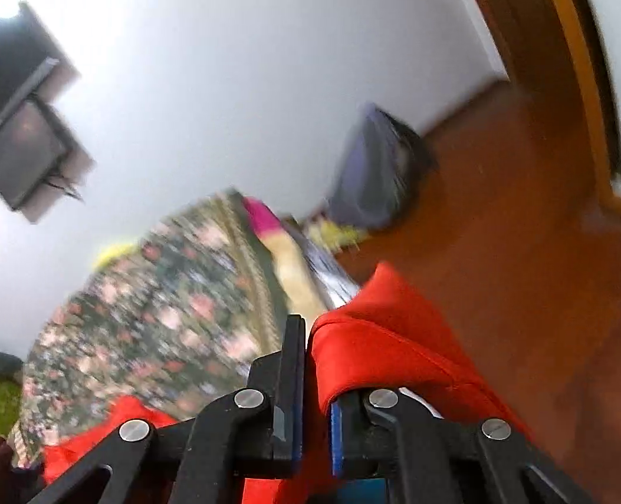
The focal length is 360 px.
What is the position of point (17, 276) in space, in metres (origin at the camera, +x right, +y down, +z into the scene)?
(-1.316, 0.125, 1.240)

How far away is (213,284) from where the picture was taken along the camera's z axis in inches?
26.83

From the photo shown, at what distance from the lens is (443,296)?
3.222ft

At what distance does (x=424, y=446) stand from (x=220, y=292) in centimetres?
64.1

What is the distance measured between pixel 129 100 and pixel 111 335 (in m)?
0.94

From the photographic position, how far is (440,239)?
1.15 meters

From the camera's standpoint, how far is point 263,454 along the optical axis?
6.9cm

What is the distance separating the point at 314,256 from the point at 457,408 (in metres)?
0.63

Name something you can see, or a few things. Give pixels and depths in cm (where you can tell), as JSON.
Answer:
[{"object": "red jacket", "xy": [378, 337]}, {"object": "reddish wooden floor", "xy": [555, 290], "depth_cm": 76.4}]

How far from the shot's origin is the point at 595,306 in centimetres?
66.0

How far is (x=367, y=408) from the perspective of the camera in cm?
8.0

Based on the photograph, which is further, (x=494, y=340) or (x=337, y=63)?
(x=337, y=63)

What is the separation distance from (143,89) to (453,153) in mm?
1301

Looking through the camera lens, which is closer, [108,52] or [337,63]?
[108,52]

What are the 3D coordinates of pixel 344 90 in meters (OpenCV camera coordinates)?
(0.148, -0.688, 1.437)

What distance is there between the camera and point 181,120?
1.27m

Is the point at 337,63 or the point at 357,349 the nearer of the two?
the point at 357,349

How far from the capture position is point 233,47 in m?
1.21
